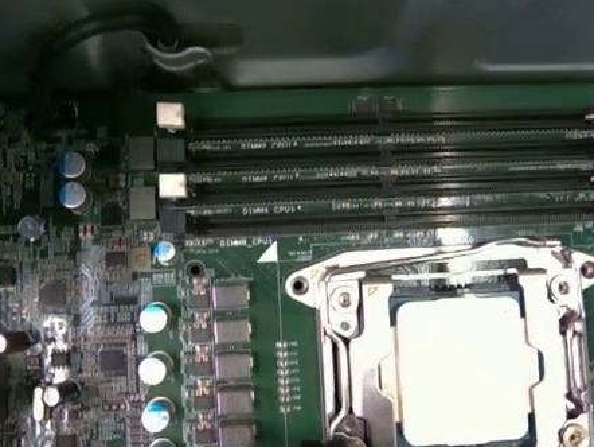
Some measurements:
From the viewpoint of this photo, the spot at pixel x=492, y=96 is 177 millimetres away.
The straight-line distance between the spot at pixel x=262, y=380 and the spot at pixel x=487, y=290 is 75 millimetres.
The picture puts the spot at pixel x=151, y=251 at a depth of 163 millimetres.
The estimated depth of the spot at pixel x=347, y=365 from the camera is 159 millimetres.
Between the spot at pixel x=151, y=251 and the spot at pixel x=428, y=303, the distance is 86 millimetres.
